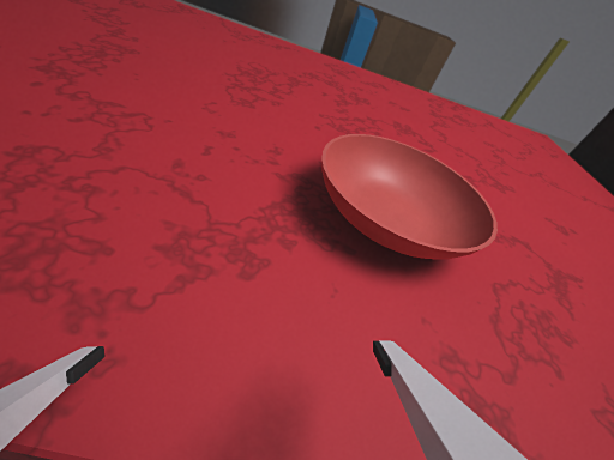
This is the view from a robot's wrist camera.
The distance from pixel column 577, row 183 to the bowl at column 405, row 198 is 40 centimetres.
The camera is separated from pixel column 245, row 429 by 13 centimetres.
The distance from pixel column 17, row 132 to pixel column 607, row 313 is 49 centimetres.
